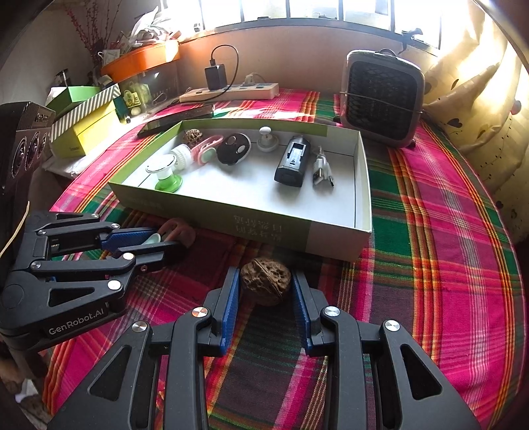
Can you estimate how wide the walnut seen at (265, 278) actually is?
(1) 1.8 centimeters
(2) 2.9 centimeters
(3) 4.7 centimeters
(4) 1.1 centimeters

(2)

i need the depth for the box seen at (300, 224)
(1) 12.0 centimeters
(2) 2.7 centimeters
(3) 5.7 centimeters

(1)

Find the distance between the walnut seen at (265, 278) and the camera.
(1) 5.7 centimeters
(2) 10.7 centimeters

(2)

